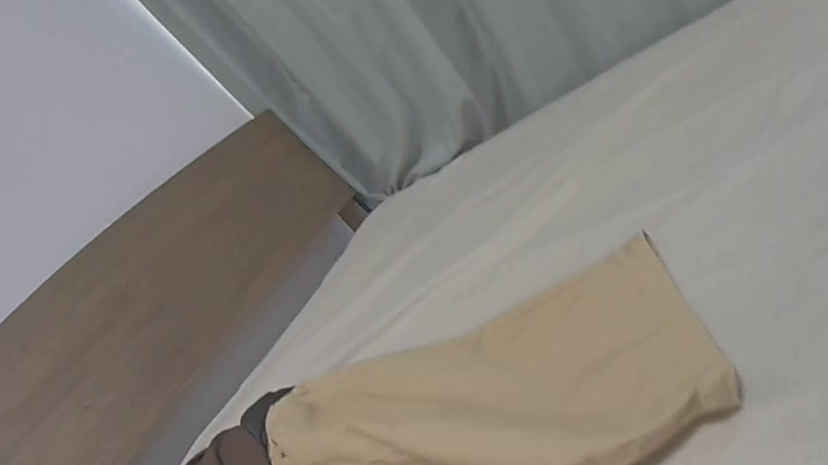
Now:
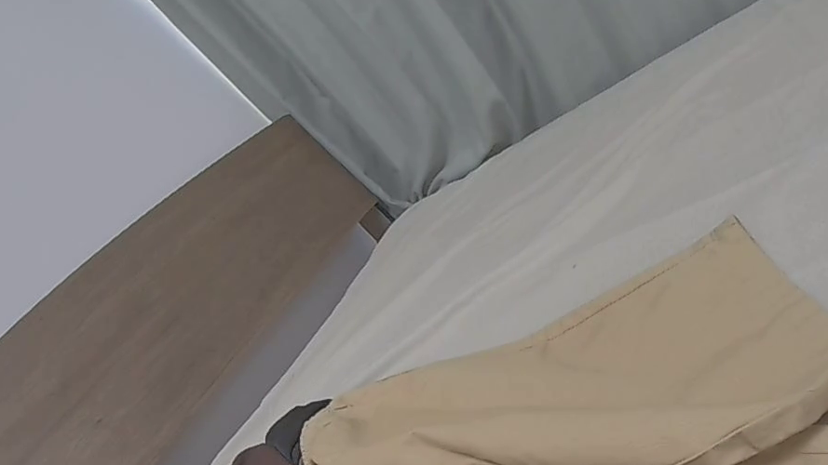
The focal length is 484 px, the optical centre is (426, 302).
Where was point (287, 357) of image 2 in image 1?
[262, 347]
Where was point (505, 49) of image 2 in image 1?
[476, 51]
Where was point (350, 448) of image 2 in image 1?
[304, 431]
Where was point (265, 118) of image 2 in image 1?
[248, 113]
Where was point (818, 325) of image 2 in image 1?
[691, 337]
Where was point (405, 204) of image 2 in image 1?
[381, 196]
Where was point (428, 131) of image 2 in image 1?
[403, 127]
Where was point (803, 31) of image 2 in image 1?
[750, 45]
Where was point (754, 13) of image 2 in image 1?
[713, 22]
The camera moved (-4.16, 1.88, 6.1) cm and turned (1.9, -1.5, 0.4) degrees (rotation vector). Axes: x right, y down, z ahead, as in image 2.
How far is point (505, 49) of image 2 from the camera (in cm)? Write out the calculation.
Same point in image 1: (476, 51)
Lens distortion: too large to triangulate
Depth by eye ≈ 108.2 cm
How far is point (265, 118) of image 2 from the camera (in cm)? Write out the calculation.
Same point in image 1: (248, 113)
Lens distortion: too large to triangulate
Depth by eye ≈ 140.4 cm
